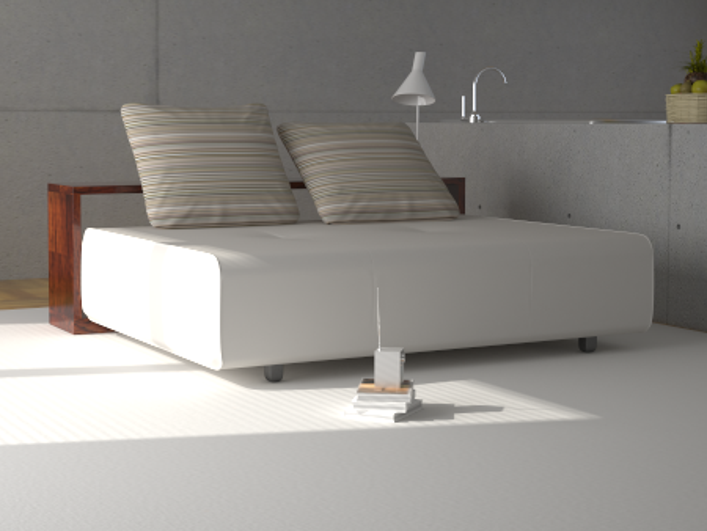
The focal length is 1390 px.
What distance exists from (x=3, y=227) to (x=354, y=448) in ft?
16.4

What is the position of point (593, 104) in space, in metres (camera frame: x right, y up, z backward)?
(1.89, 1.28, -11.09)

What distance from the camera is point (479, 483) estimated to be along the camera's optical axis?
4.03 metres

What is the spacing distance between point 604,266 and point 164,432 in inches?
93.5

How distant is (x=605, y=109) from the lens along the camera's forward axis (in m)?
11.2

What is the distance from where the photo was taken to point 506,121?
8428 millimetres

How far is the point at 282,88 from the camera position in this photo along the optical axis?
9.72 meters

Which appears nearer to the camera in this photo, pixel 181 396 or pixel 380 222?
pixel 181 396

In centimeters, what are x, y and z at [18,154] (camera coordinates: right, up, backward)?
(-216, 71, -882)

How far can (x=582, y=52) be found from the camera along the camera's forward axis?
433 inches

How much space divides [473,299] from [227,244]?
3.44 ft

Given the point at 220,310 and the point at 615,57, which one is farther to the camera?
the point at 615,57

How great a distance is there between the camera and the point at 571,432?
4.68 meters

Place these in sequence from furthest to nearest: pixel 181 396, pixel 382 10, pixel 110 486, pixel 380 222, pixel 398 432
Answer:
pixel 382 10
pixel 380 222
pixel 181 396
pixel 398 432
pixel 110 486

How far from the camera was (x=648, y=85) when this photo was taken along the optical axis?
11351mm

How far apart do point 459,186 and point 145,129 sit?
1.89 m

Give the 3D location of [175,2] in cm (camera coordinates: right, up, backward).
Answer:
(-120, 178, -926)

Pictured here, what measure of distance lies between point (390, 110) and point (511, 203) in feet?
7.19

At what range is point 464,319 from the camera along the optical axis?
5.80 meters

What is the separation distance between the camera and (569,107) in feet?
36.0

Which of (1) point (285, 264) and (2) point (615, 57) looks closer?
(1) point (285, 264)

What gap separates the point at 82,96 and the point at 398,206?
2.97m

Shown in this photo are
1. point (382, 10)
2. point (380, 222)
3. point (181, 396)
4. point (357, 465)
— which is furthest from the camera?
point (382, 10)
